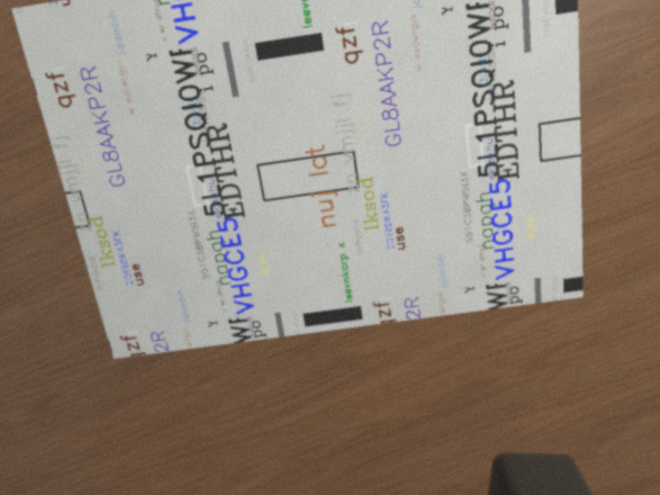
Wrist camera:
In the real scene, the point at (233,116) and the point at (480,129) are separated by 0.139 metres, point to point.
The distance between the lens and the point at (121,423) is 0.400 metres.
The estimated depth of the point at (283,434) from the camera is 0.401 metres.
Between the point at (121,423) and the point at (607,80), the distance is 0.365 metres.
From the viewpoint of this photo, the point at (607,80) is 0.329 metres away.
